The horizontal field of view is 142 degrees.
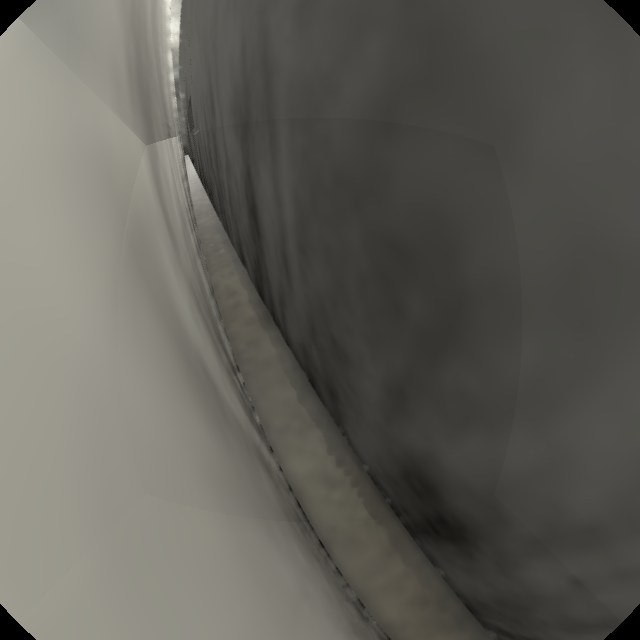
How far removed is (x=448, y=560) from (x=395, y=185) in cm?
65.6

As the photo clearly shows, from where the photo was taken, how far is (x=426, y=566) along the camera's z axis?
380 mm

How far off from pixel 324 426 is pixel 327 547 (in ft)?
1.127

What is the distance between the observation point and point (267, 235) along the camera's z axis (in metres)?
0.676

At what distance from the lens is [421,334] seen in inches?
9.98

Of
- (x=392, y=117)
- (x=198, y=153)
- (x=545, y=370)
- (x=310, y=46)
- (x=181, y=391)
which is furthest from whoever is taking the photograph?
(x=198, y=153)

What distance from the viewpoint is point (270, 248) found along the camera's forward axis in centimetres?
69.2

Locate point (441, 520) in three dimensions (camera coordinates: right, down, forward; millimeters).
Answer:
(208, 343, 312)

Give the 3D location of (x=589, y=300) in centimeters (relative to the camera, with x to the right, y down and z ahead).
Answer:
(15.6, -1.1, 9.0)

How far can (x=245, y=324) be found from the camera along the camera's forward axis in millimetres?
1003

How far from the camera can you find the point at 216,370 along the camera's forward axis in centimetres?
23.4

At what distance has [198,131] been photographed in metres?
1.839

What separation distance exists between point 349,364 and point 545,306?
0.363 meters

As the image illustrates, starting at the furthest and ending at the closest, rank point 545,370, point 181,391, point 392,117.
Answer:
point 392,117 > point 545,370 > point 181,391

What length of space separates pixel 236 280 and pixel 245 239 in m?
0.271

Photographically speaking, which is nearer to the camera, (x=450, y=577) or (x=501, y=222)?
(x=501, y=222)

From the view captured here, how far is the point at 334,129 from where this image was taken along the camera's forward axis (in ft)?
0.809

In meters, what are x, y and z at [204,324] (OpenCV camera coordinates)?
(-0.134, 0.005, 0.278)

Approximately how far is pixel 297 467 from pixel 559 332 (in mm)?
657

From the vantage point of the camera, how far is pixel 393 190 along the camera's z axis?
21.4 centimetres

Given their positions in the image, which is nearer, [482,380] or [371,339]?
[482,380]

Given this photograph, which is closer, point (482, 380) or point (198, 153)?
point (482, 380)

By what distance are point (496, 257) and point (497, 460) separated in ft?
0.643
